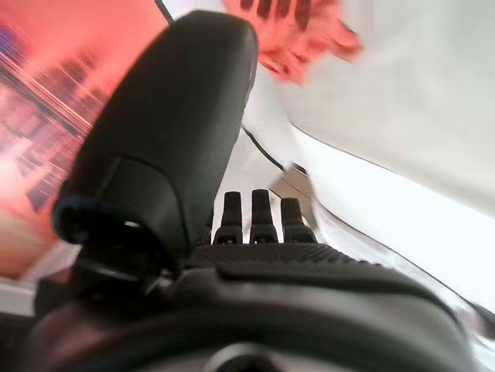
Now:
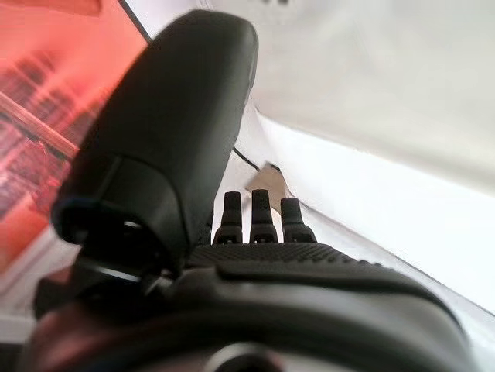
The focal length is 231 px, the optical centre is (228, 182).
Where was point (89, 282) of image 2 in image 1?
on the gripper
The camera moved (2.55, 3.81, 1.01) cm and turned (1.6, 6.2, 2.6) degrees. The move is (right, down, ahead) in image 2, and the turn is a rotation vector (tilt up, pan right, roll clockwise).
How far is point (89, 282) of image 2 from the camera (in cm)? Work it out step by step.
Same point in image 1: it moves with the camera, so can't triangulate
Estimated depth ≈ 4.9 cm
